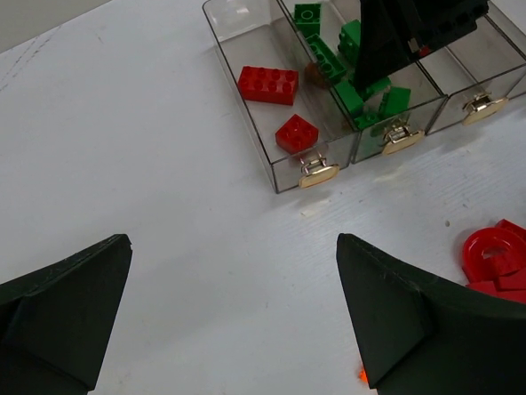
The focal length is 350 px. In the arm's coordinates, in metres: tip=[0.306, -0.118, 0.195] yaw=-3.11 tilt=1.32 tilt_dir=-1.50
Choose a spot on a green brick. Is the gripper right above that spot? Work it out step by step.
Green brick: pixel (307, 13)
Going straight down, the gripper lands at: (272, 303)
Error right in the image ≈ 0.059 m
Error up in the image ≈ 0.317 m
Image right, in the arm's axes = (cos(yaw), sin(yaw)) = (cos(-3.11), sin(-3.11)) = (-1.000, -0.032)
Image up, in the arm's axes = (-sin(yaw), cos(yaw)) = (0.032, -1.000)
Move = error right * image right + error up * image up = 0.059 * (-1.000, -0.032) + 0.317 * (0.032, -1.000) = (-0.049, -0.319) m
New position = tip + move = (0.306, -0.118) + (-0.049, -0.319) = (0.257, -0.437) m
Length of the move = sqrt((-0.049)^2 + (-0.319)^2) = 0.323 m
Lined up (within 0.02 m)? 0.323 >= 0.02, so no
